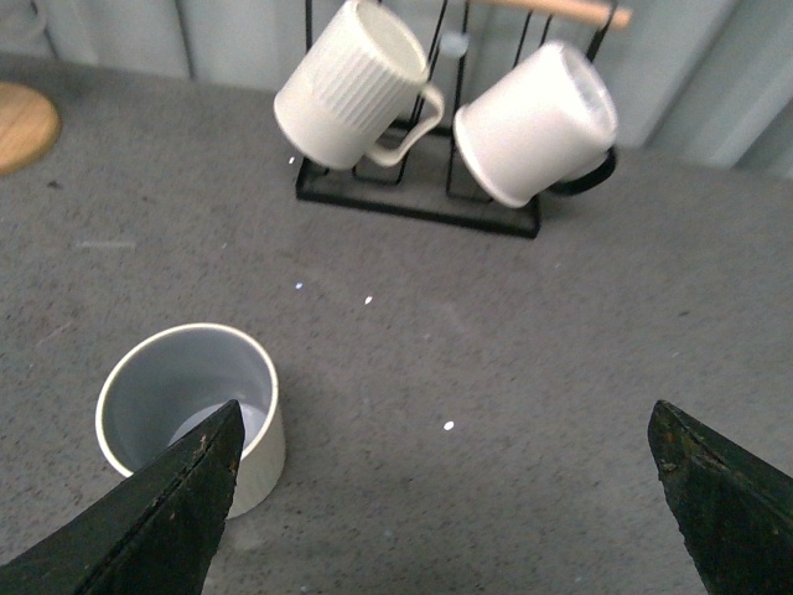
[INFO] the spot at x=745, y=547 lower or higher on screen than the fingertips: lower
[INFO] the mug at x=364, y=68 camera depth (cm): 32.7
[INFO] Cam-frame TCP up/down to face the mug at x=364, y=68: up
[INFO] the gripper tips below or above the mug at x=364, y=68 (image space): below
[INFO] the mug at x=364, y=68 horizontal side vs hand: left
